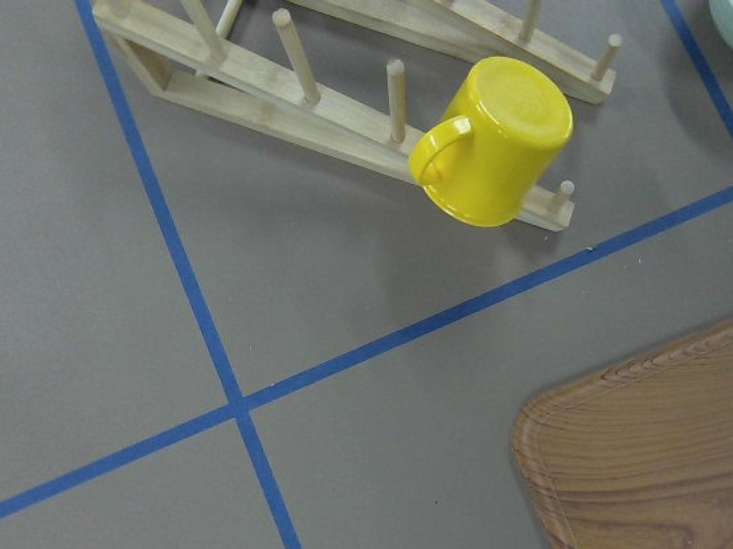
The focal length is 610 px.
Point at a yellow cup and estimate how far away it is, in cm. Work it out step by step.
Location: (507, 122)
Endpoints: (444, 209), (543, 75)
Span in pixels = √((543 - 444)² + (209 - 75)²) = 167 px
Real span ≈ 9.2 cm
Depth = focal length × real span / span in pixels = 610 × 9.2 / 167 = 33.6 cm
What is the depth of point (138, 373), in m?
0.406
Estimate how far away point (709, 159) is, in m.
0.437
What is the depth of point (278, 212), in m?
0.424
